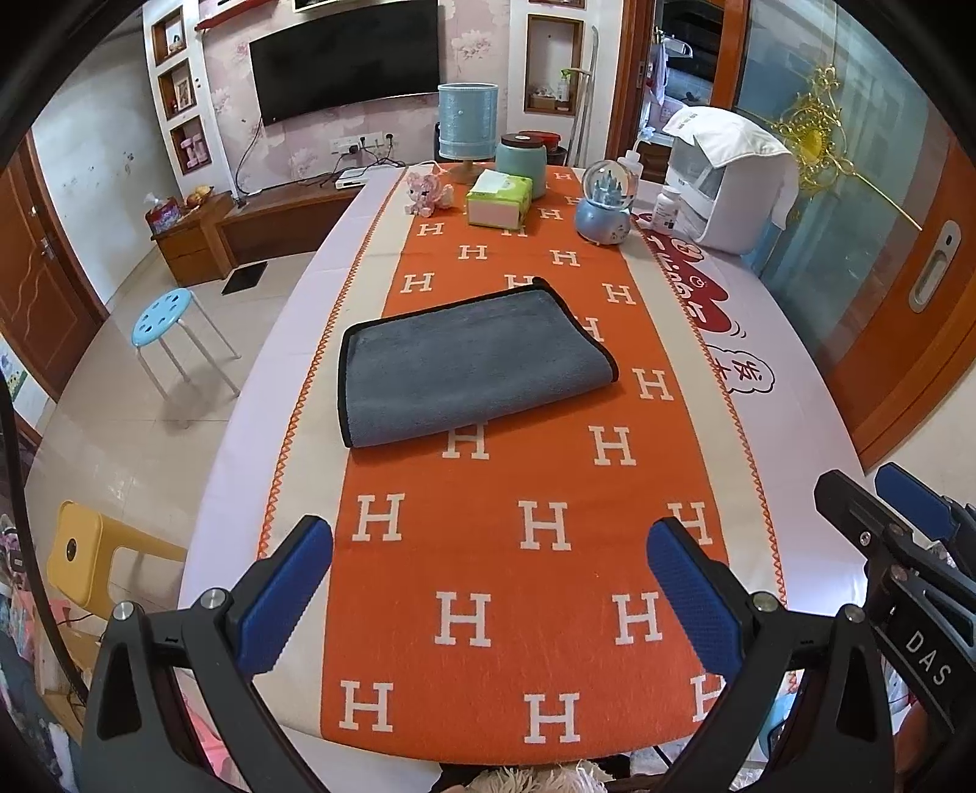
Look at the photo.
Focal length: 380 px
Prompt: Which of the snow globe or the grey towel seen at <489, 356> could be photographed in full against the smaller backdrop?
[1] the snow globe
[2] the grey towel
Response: [1]

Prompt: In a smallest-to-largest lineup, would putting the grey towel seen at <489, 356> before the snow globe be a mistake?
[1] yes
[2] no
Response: [1]

